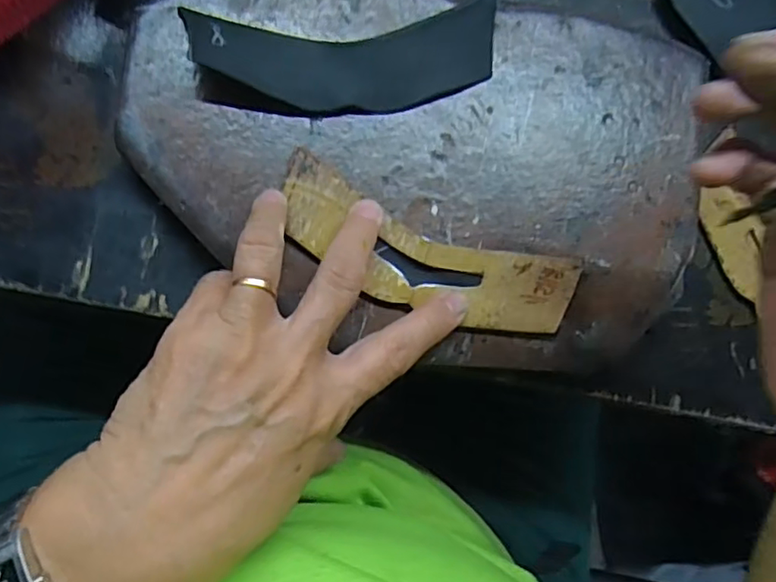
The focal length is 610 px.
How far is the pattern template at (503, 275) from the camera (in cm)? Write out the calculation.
Edge pixels: (282, 188), (568, 307)
True size: about 13.8 cm
Size in the image = sqrt((568 - 282)^2 + (307 - 188)^2) = 310 px
Depth = focal length * true size / size in the image = 610 * 13.8 / 310 = 27.2 cm
